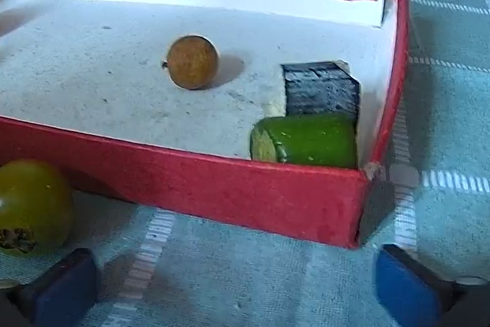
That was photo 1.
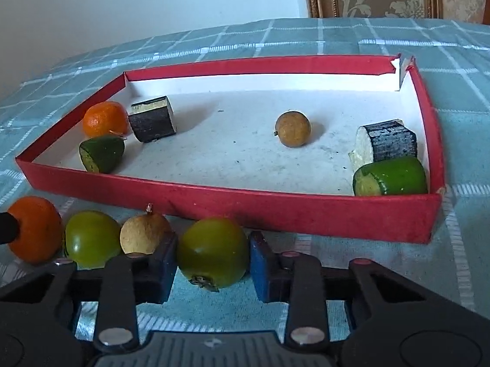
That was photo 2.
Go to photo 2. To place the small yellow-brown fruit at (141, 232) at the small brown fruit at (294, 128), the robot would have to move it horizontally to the right in the image.
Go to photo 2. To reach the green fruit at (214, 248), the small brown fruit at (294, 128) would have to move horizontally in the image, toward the left.
